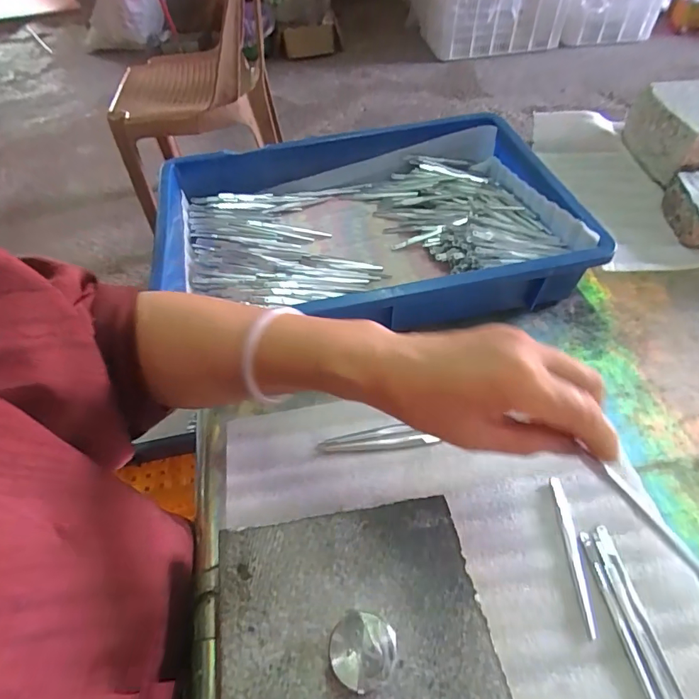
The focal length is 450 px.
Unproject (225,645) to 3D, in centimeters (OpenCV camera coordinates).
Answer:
(-7.1, 16.8, 26.3)

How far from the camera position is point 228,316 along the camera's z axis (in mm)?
300

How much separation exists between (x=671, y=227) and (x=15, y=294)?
0.65 metres

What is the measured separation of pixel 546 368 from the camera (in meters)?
0.23

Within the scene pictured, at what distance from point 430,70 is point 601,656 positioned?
2187 mm

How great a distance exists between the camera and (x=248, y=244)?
0.52 metres

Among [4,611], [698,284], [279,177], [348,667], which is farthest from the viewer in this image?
[279,177]

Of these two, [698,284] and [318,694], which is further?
[698,284]

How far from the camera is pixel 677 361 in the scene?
0.43 m

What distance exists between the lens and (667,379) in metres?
0.42

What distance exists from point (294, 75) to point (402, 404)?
2457 millimetres

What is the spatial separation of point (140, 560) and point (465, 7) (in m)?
2.29

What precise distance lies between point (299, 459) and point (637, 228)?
476mm

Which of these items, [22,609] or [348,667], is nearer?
[22,609]

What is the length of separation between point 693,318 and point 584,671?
1.146ft

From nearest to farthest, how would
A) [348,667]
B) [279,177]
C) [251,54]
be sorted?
1. [348,667]
2. [279,177]
3. [251,54]

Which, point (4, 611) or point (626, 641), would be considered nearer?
point (4, 611)

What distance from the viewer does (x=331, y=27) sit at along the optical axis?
209.3cm

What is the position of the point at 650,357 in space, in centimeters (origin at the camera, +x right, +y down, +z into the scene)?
(28.5, 0.6, 43.4)

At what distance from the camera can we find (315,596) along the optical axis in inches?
10.77

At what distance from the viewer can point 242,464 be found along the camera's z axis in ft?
1.26

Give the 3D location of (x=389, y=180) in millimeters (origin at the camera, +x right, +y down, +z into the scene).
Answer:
(54, -229, 603)

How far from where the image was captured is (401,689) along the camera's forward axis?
0.25 metres
